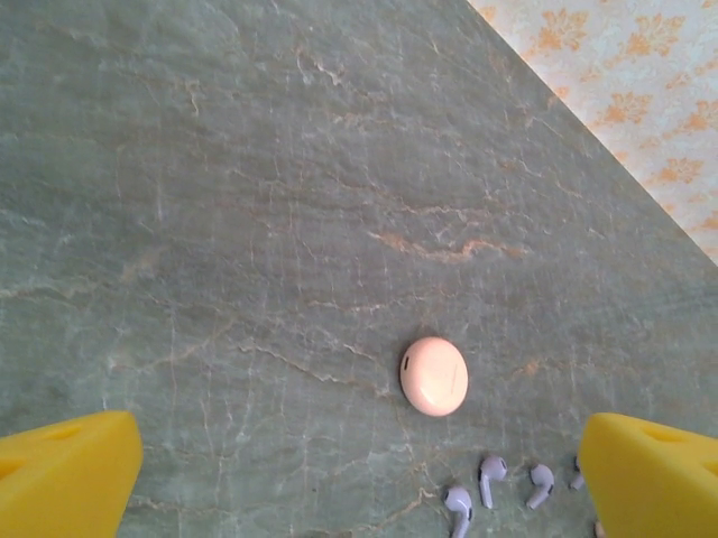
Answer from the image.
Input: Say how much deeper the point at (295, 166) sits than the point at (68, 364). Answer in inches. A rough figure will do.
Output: 4 inches
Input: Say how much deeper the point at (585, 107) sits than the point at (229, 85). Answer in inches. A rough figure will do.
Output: 11 inches
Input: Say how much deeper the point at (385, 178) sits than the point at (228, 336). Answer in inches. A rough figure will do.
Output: 4 inches
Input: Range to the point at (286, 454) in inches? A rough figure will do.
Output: 9 inches
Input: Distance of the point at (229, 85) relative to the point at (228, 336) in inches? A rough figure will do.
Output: 6 inches
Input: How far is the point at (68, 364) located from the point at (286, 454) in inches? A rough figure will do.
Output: 4 inches
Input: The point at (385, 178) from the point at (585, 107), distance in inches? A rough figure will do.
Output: 15 inches
